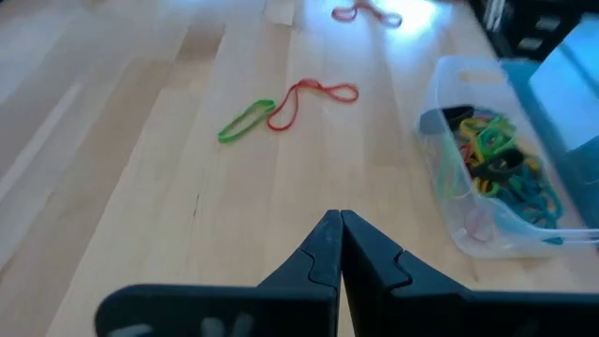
Distance, the spot at <313, 163> to the spot at <130, 248>?
a. 17.9 centimeters
b. 78.6 centimeters
c. 37.5 centimeters
=> a
Is the spot at <130, 248> out past 50 centimeters from the camera?
a. No
b. Yes
=> a
Taking depth into account, what's the distance between the spot at <292, 103> and the spot at <427, 241>?
a. 20.8 centimeters
b. 29.6 centimeters
=> a
What is the distance between the camera and the spot at <313, 163>?
a. 13.7 centimeters
b. 20.7 centimeters
c. 31.1 centimeters
d. 9.1 centimeters
=> c
Guess how far the spot at <292, 103> is from the lens.
a. 75.1 centimeters
b. 17.0 centimeters
c. 158.0 centimeters
d. 35.7 centimeters
=> d
What's the camera's distance to the spot at <39, 272>?
a. 36.8 centimeters
b. 13.3 centimeters
c. 22.1 centimeters
d. 8.0 centimeters
=> c
What's the camera depth reading for the spot at <427, 241>?
a. 48.8 centimeters
b. 27.8 centimeters
=> b
For this image, is the camera closer to the spot at <193, 134> or not, when compared with the spot at <126, 209>?
a. Yes
b. No
=> b
